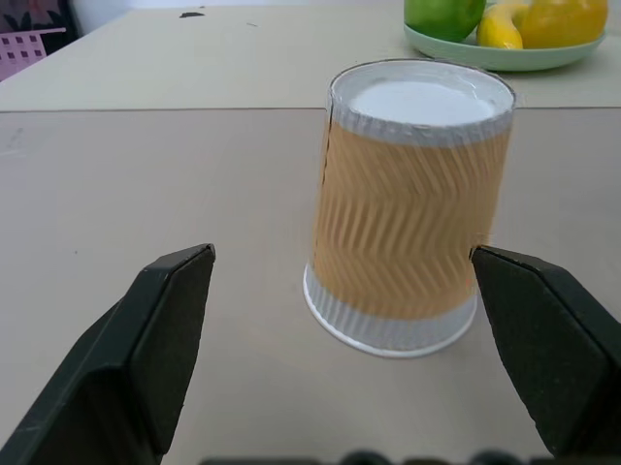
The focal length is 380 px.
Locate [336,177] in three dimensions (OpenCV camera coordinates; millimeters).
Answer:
(7, -17, 121)

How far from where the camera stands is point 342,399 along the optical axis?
12.6 centimetres

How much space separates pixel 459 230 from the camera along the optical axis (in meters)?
0.119

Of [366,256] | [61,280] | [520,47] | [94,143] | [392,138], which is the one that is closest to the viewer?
[392,138]

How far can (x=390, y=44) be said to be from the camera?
426mm

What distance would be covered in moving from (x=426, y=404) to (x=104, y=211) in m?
0.183

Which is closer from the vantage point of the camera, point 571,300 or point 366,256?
point 571,300

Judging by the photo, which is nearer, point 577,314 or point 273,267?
point 577,314

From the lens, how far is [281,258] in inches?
6.95

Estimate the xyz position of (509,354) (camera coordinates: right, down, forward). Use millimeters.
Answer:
(44, 27, 85)

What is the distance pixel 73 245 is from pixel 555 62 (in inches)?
15.14

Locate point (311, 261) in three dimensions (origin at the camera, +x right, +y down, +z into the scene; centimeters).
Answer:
(0.0, 1.3, 17.1)

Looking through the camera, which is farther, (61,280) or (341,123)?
(61,280)

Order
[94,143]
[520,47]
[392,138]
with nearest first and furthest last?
[392,138] < [94,143] < [520,47]

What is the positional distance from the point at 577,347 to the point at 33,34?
0.834 m

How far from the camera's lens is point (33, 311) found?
157 millimetres

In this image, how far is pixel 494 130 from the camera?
11.0cm

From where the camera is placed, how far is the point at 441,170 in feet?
0.348

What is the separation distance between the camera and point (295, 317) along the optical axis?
151mm

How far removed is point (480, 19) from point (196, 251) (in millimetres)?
389

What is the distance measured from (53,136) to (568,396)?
0.332 metres

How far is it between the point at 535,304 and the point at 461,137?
0.048 m

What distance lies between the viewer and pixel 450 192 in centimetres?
11.0
